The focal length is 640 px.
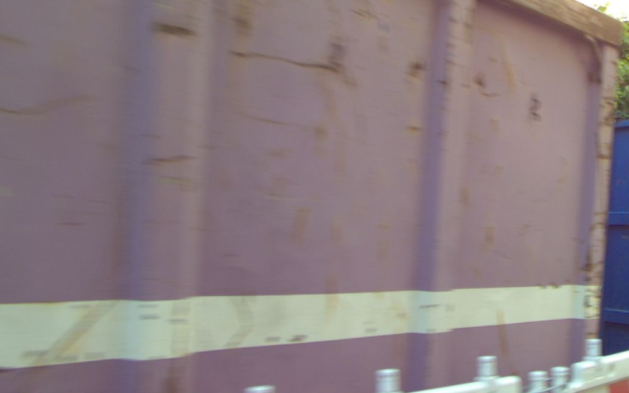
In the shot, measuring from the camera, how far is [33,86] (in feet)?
5.43

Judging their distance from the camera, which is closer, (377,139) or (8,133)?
(8,133)

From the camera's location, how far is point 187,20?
1734 mm

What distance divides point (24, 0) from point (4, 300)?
0.68m

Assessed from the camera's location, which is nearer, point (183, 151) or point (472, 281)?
point (183, 151)

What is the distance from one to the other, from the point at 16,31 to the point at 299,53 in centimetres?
71

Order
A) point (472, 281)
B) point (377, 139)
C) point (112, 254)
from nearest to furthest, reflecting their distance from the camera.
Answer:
1. point (112, 254)
2. point (377, 139)
3. point (472, 281)

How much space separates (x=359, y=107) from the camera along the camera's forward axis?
207cm

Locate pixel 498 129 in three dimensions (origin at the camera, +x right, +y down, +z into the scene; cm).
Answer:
(74, -26, 250)

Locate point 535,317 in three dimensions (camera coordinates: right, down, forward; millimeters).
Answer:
(1974, 1035, 5459)

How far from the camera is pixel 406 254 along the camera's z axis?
2.32 m

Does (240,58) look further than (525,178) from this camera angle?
No

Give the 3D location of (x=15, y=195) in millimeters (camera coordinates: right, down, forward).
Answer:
(-704, 4, 1659)

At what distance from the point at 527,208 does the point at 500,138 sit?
13.5 inches

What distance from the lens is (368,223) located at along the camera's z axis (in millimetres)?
2187

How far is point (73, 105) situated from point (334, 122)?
2.33 ft

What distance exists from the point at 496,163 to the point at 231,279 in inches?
47.8

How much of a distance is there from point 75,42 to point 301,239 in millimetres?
786

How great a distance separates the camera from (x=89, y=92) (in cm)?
172

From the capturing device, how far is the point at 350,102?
2029 mm

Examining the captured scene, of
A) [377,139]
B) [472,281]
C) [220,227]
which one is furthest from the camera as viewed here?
[472,281]

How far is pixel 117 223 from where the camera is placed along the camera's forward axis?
1772mm

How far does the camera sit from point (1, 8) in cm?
161
